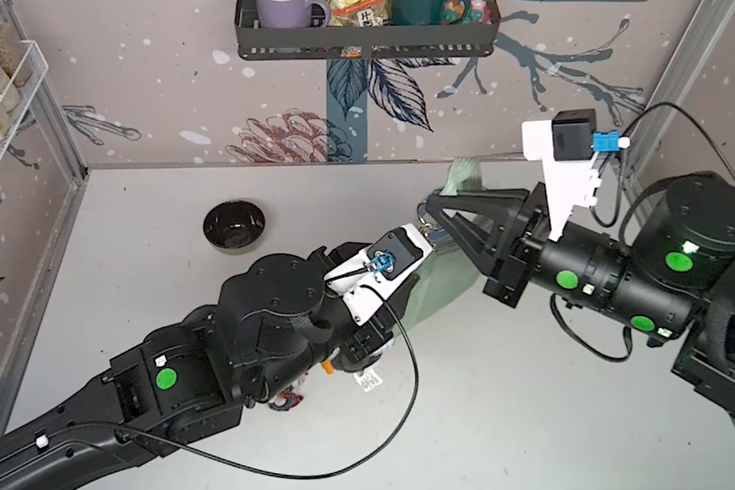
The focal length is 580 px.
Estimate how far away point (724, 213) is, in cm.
36.4
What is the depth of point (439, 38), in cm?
88.9
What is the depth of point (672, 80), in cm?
109.2
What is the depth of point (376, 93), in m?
1.180
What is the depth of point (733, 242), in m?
0.348
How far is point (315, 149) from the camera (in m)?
1.262
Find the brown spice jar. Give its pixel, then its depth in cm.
(6, 42), 86.1 cm
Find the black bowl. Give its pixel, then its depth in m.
(226, 222), 1.076 m
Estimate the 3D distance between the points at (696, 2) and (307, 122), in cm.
73.4
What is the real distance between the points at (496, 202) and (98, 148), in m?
0.999
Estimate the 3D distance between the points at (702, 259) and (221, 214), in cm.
82.2
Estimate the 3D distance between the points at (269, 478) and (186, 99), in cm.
88.6
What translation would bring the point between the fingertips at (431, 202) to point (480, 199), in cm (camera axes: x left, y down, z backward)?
-3.5, -0.2, 2.8
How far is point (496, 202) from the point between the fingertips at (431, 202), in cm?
5.9
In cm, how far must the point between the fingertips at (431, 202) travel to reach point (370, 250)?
8.0
